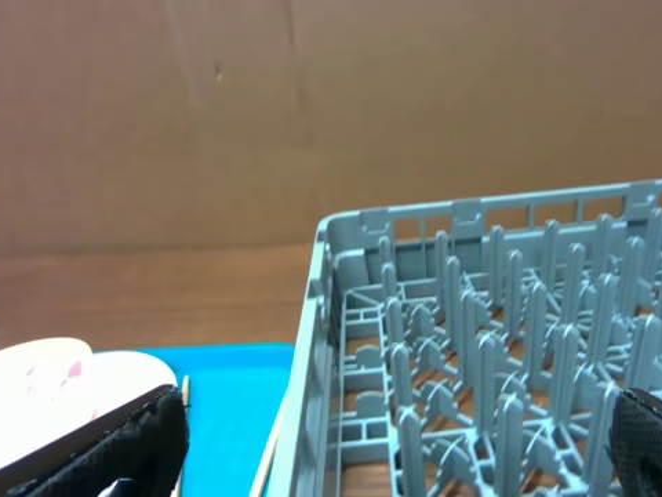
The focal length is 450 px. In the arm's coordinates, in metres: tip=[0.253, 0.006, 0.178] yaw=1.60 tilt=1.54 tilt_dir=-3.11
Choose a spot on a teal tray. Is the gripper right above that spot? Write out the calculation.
Teal tray: at (237, 373)
Where the gripper would land: below the image
Offset right in the image: about -0.158 m
Offset up in the image: about 0.236 m
Image right, in the arm's axes = (cos(yaw), sin(yaw)) = (cos(1.60), sin(1.60)) = (-0.029, 1.000)
Image up, in the arm's axes = (-sin(yaw), cos(yaw)) = (-1.000, -0.029)
Move = offset right * image right + offset up * image up = -0.158 * (-0.029, 1.000) + 0.236 * (-1.000, -0.029) = (-0.231, -0.165) m
Goal = tip + move = (0.253, 0.006) + (-0.231, -0.165) = (0.022, -0.159) m
Length of the move = sqrt((-0.231)^2 + (-0.165)^2) = 0.284 m
Lined up (within 0.02 m)? 0.284 >= 0.02, so no
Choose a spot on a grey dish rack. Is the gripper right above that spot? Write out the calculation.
Grey dish rack: at (651, 318)
Where the gripper would land: below the image
Offset right in the image: about 0.148 m
Offset up in the image: about 0.158 m
Image right, in the arm's axes = (cos(yaw), sin(yaw)) = (cos(1.60), sin(1.60)) = (-0.029, 1.000)
Image up, in the arm's axes = (-sin(yaw), cos(yaw)) = (-1.000, -0.029)
Move = offset right * image right + offset up * image up = 0.148 * (-0.029, 1.000) + 0.158 * (-1.000, -0.029) = (-0.162, 0.143) m
Goal = tip + move = (0.253, 0.006) + (-0.162, 0.143) = (0.091, 0.149) m
Length of the move = sqrt((-0.162)^2 + 0.143^2) = 0.216 m
Lined up (within 0.02 m)? 0.216 >= 0.02, so no
